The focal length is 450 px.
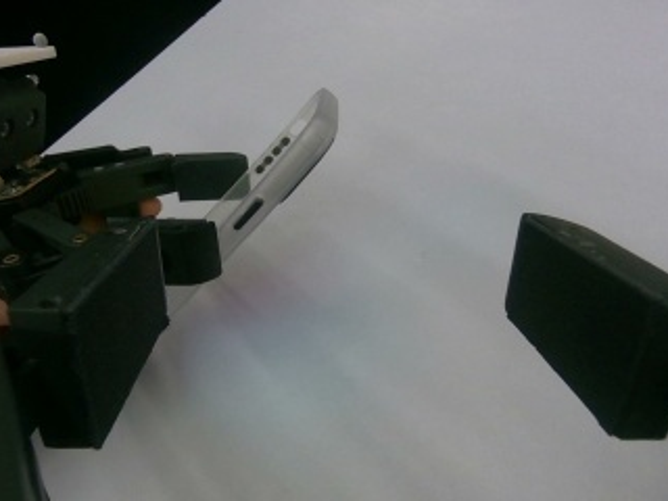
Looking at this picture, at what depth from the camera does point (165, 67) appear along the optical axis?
0.481m

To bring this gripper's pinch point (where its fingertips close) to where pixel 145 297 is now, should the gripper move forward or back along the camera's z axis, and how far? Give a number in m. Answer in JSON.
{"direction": "back", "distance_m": 0.023}

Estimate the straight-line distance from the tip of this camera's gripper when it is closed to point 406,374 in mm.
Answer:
135

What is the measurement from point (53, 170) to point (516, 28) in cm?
32.9

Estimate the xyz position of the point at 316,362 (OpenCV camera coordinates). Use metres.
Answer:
(-0.010, 0.061, 0.249)

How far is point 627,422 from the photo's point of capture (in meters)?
0.073

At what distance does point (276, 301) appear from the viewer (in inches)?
10.94

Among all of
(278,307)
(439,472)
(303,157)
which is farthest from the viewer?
(278,307)

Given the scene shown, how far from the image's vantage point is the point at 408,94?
0.342m

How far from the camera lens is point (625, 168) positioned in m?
0.258

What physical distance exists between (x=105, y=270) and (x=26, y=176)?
6.01 inches

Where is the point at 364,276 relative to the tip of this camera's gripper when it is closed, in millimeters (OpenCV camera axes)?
(16, 7, 157)

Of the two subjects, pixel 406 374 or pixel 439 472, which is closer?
pixel 439 472

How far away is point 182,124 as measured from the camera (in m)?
0.411

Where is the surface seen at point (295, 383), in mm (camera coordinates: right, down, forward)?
(-21, 72, 246)

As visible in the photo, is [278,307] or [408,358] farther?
[278,307]

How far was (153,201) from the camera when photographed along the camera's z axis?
234mm

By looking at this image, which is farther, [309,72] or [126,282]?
[309,72]

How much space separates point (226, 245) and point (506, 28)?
0.299 m

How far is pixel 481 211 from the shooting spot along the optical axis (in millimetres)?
270

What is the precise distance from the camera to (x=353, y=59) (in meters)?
0.386

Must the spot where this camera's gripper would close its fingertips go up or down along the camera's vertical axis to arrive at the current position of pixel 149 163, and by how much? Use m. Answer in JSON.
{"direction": "up", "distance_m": 0.053}

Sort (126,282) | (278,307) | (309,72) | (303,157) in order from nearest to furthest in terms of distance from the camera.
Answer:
(126,282) < (303,157) < (278,307) < (309,72)

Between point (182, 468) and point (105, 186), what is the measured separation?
15.4 cm

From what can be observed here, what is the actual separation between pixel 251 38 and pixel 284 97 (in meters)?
0.118

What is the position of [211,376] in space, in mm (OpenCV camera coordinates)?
(-72, 75, 263)
